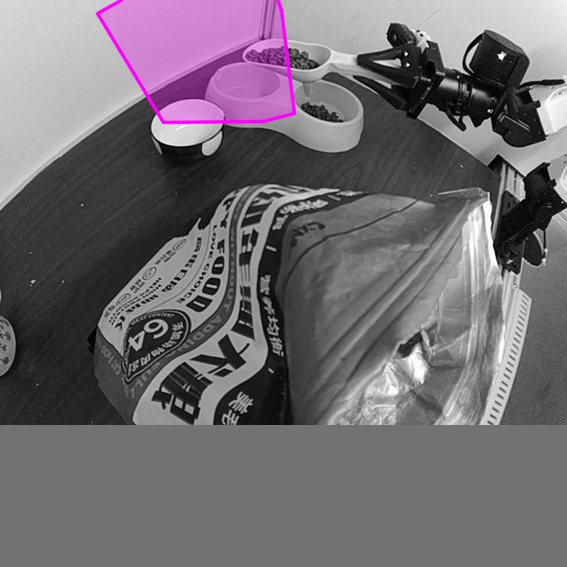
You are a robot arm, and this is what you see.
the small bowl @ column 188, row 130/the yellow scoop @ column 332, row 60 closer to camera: the yellow scoop
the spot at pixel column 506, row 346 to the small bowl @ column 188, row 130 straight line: 0.618 meters
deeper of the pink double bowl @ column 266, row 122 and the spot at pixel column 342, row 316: the pink double bowl @ column 266, row 122
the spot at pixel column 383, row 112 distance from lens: 0.601 meters
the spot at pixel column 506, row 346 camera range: 0.359 meters
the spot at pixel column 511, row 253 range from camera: 0.441 meters
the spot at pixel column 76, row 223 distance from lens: 0.361 meters
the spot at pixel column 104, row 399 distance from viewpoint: 0.256 meters
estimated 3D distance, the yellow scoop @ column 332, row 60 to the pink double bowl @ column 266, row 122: 0.192 meters
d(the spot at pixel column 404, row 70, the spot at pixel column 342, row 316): 0.339 meters
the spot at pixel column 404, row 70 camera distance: 0.312 meters
